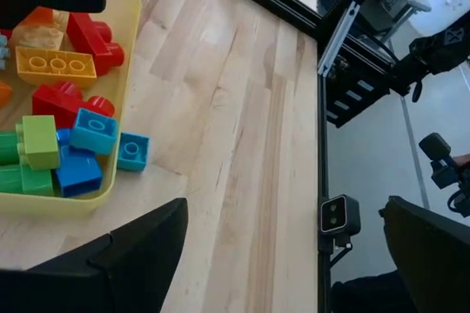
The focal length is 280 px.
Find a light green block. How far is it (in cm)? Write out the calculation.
Location: (36, 129)
Edges: (35, 116), (40, 168)
Span in the image = √((40 - 35)² + (168 - 116)²) = 52 px
Physical span ≈ 4.0 cm
Distance from the camera = focal length · physical span / span in the image = 280 · 4.0 / 52 = 21.5 cm
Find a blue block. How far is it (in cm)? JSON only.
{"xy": [96, 127], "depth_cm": 25.2}
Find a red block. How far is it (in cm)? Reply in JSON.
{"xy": [57, 101], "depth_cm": 25.3}
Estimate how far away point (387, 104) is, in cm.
247.9
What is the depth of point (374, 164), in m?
1.966
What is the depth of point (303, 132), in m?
0.460
